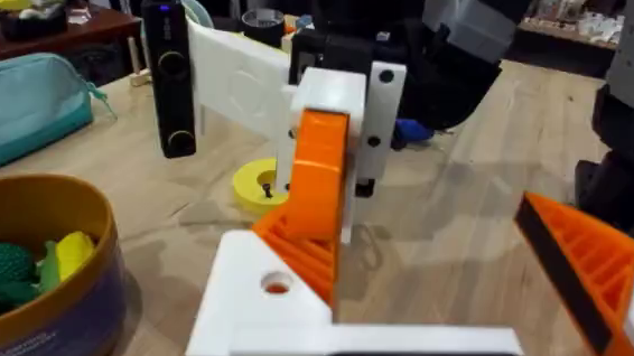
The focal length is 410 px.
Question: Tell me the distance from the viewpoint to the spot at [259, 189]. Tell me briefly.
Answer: 439 mm from the camera.

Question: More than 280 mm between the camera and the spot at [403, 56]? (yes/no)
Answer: no

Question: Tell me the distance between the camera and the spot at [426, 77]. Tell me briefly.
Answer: Roughly 279 mm.

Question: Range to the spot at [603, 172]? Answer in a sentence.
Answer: Its depth is about 393 mm.

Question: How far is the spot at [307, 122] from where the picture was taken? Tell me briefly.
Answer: 166 mm or so.

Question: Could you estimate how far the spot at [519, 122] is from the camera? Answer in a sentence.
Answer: It's about 624 mm away.

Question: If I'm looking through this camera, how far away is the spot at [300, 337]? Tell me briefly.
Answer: Somewhere near 105 mm.

